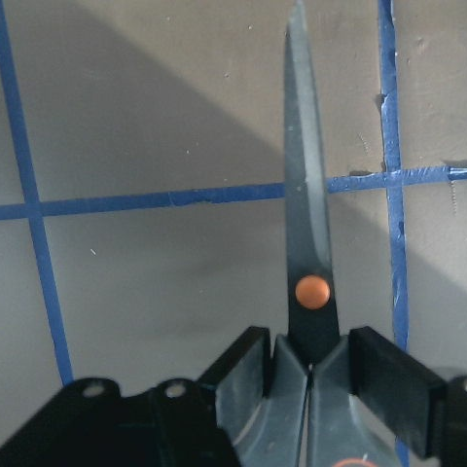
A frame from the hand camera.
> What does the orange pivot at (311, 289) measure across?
Close to 11 mm.
